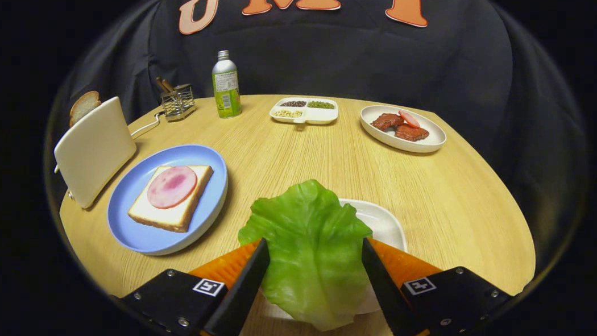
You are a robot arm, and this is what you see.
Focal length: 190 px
camera-to-green bottle at (226,84) distance:
14.9 inches
nearer item, the white tray at (386,223) vs the spot at pixel (365,195):
The white tray at (386,223)
the round pink ham slice at (171,186) z-depth:
7.9 inches
the white tray at (386,223) distance from the round pink ham slice at (171,186):
10.4 inches
camera-to-spot at pixel (219,66) distance:
13.8 inches
spatial distance the green bottle at (226,84) to the spot at pixel (265,287):
17.7 inches
spatial distance the round wooden table at (459,206) to the green lettuce leaf at (311,240):
8.9 inches
viewer distance to the round wooden table at (459,206):
7.4 inches
